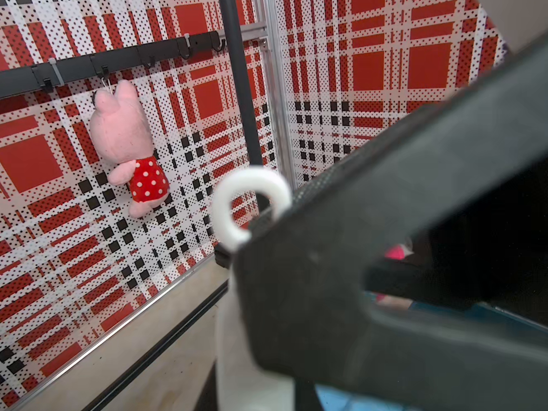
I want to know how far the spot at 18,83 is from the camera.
It's about 14.1 inches away.
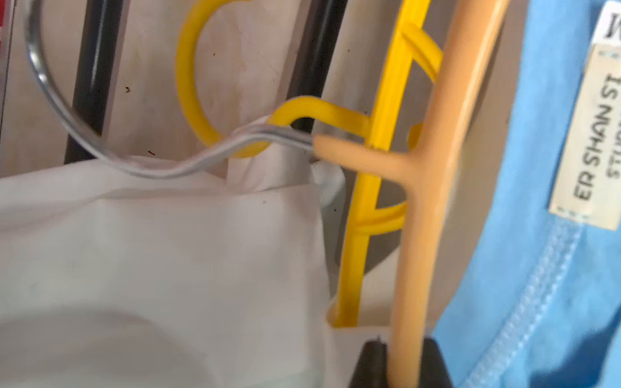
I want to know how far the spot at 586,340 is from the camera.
It's about 3.5 inches away.
